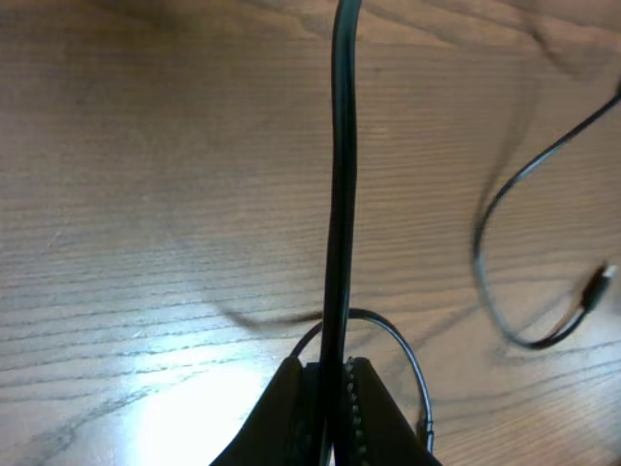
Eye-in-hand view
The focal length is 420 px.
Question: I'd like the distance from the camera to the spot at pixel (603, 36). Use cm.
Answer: 32.1cm, roughly.

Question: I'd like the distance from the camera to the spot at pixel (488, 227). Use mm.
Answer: Roughly 298mm from the viewpoint.

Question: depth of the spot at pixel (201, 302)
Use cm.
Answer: Around 23.3cm.

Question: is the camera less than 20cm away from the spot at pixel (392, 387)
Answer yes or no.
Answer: no

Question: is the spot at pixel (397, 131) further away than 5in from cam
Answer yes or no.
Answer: yes

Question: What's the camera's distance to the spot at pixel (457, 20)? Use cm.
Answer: Close to 27.2cm.

